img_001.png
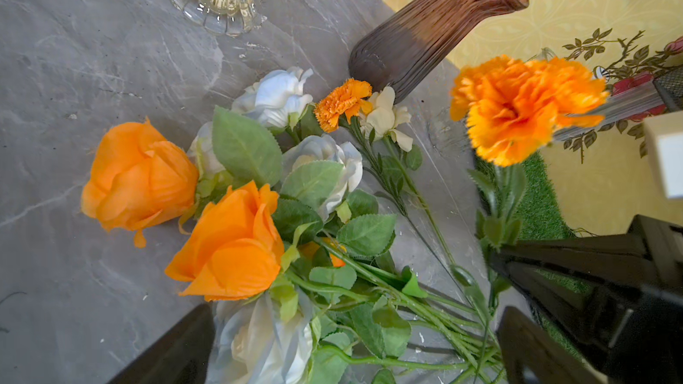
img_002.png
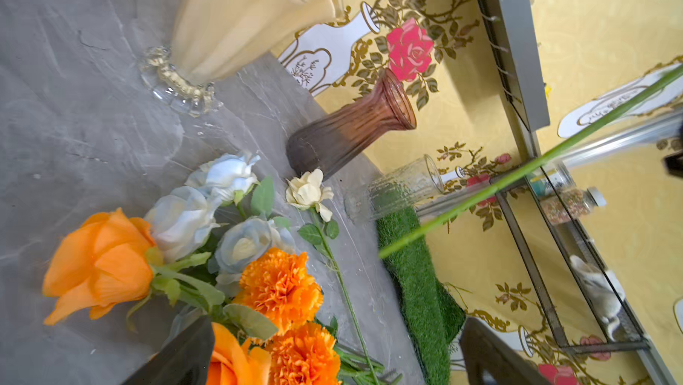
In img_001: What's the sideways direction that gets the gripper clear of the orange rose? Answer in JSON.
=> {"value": "right"}
